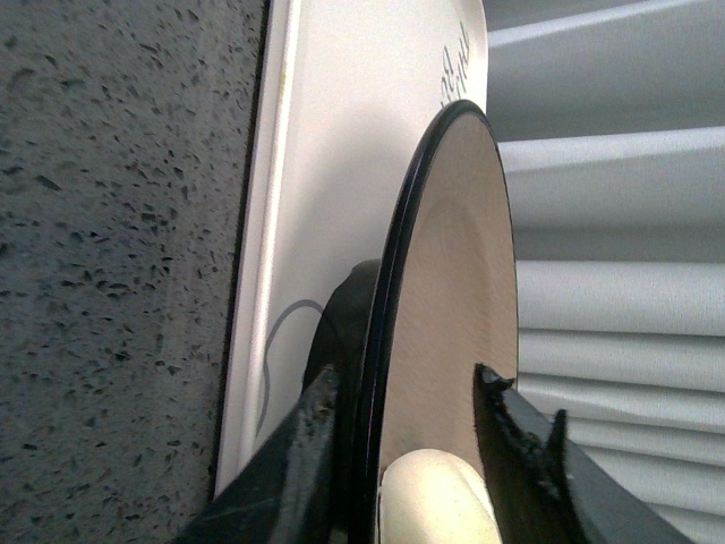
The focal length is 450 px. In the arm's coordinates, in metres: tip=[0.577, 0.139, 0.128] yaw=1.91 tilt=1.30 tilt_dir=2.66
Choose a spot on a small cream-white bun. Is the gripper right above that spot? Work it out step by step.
Small cream-white bun: at (434, 495)
Where the gripper would land: (259, 375)
Gap right in the image ≈ 0.030 m
Gap up in the image ≈ -0.032 m
Image right, in the arm's axes = (cos(yaw), sin(yaw)) = (cos(1.91), sin(1.91)) = (-0.333, 0.943)
Image up, in the arm's axes = (-sin(yaw), cos(yaw)) = (-0.943, -0.333)
Move = gap right * image right + gap up * image up = 0.030 * (-0.333, 0.943) + (-0.032) * (-0.943, -0.333) = (0.020, 0.039) m
New position = tip + move = (0.577, 0.139) + (0.020, 0.039) = (0.597, 0.178) m
Distance to move = sqrt(0.020^2 + 0.039^2) = 0.044 m
Lined up (within 0.02 m)? 0.044 >= 0.02, so no
